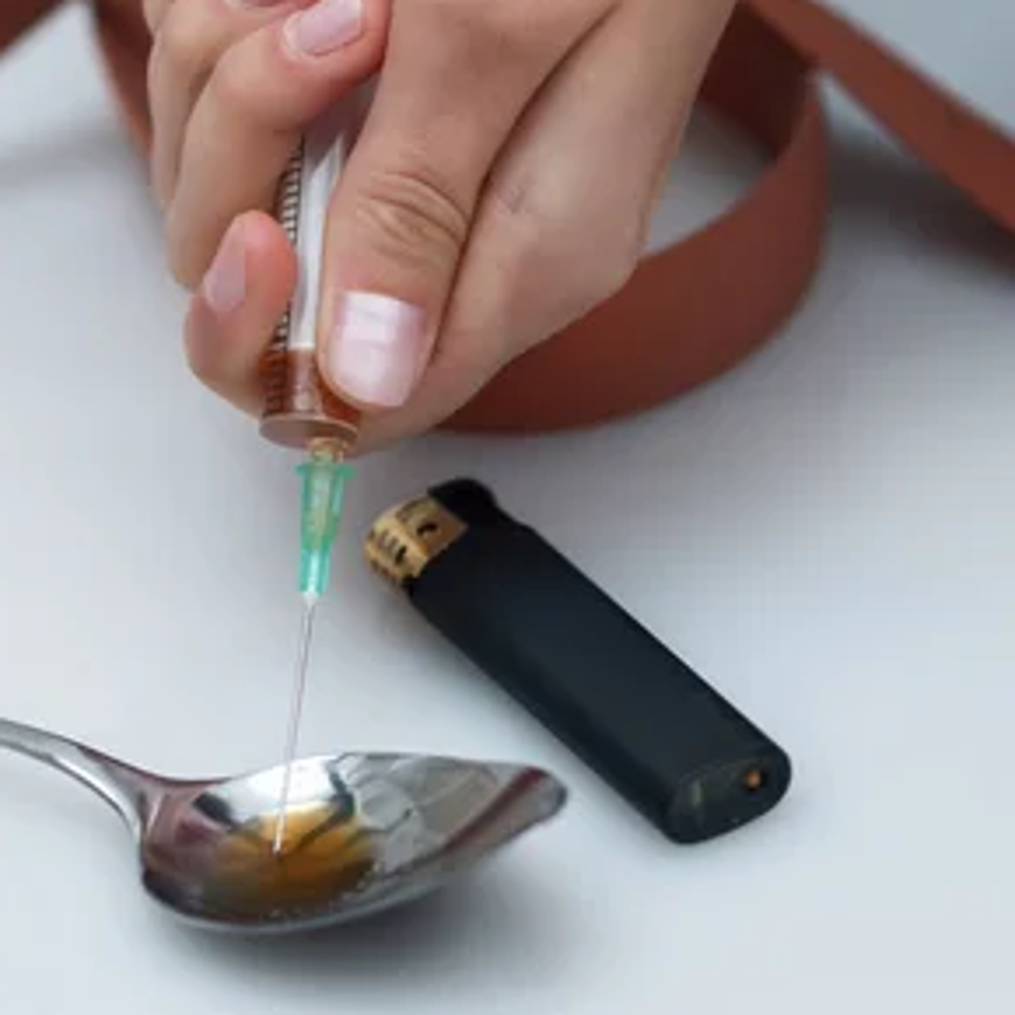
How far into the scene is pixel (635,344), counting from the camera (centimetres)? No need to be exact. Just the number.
61
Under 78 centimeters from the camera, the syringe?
Yes
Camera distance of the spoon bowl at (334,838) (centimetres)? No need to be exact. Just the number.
53
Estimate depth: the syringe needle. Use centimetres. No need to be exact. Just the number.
56
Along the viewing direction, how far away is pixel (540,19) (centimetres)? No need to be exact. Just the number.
54
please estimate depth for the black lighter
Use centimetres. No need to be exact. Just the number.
56
